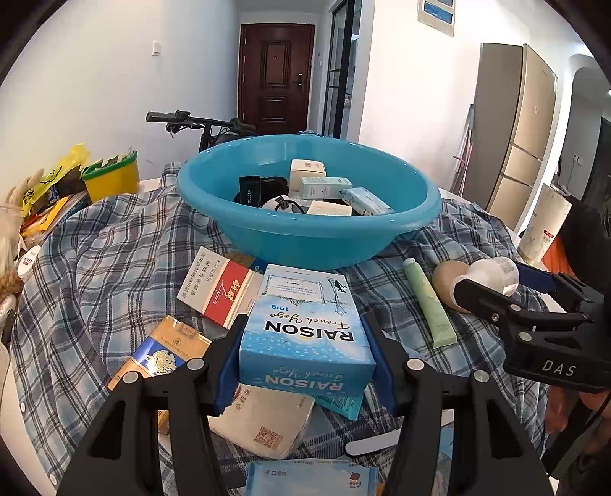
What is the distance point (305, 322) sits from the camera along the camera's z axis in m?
0.104

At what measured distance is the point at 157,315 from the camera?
0.590 ft

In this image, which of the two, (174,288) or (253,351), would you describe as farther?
(174,288)

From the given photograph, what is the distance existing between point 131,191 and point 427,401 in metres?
0.573

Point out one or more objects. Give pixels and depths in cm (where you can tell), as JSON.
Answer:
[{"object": "blue carton", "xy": [306, 332], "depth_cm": 9.8}, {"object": "beige packet", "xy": [264, 424], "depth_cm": 12.2}, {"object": "blue basin", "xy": [306, 229], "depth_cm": 16.5}, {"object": "checked cloth", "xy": [96, 267]}]

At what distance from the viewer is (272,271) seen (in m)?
0.149

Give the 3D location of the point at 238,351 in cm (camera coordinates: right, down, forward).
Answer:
(-2.7, 3.8, 8.7)

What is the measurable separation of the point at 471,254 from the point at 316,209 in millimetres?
224

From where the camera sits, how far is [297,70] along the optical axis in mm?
2963

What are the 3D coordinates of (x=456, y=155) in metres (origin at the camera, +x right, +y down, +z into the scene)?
(1.263, -0.850, 1.522)

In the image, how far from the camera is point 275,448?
0.367 ft

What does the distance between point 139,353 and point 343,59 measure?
2697 mm

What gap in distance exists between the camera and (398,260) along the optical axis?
29.2cm

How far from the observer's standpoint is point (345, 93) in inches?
78.48

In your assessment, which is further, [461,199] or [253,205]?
[461,199]

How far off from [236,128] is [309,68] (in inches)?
135.36

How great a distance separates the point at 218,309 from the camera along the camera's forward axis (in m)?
0.185

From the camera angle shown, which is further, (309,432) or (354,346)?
(309,432)
